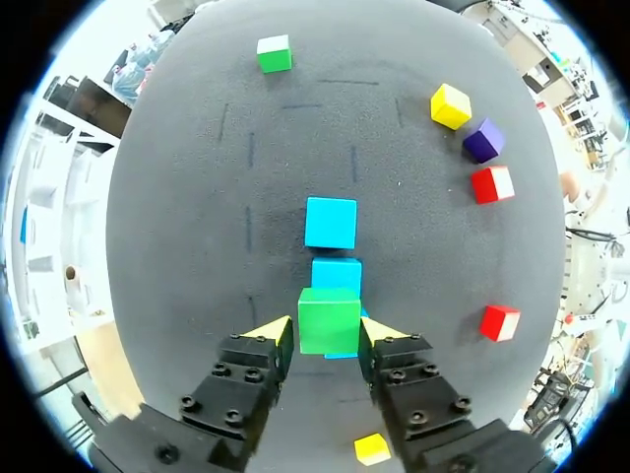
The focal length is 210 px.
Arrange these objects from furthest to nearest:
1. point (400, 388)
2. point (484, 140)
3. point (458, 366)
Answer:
point (458, 366)
point (484, 140)
point (400, 388)

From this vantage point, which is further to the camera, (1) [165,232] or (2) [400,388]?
(1) [165,232]

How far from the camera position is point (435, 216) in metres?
0.155

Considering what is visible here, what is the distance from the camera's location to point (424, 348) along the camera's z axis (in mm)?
66

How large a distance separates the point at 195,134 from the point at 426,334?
28.4 cm

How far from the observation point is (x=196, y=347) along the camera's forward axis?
150mm

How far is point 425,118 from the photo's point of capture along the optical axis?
15.6 cm

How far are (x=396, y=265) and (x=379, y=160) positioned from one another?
3.35 inches

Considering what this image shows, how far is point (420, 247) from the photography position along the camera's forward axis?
15.4cm

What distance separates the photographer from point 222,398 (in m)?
0.045

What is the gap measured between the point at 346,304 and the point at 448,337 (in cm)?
13.6

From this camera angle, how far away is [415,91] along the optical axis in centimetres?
15.7

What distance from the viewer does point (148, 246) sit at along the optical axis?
150mm

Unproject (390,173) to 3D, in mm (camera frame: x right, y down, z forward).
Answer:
(53, -54, 155)

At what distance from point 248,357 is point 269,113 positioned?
18.0cm

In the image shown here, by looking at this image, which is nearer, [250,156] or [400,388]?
[400,388]

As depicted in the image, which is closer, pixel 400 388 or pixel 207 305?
pixel 400 388

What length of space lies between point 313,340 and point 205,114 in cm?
21.6

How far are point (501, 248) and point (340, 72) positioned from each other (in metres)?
0.242

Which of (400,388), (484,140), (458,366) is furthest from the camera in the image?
(458,366)

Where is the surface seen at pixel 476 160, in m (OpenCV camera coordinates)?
(0.154, -0.082, 0.156)

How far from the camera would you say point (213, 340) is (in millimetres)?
151

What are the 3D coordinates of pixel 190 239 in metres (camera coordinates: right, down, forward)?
(-0.115, -0.001, 0.151)
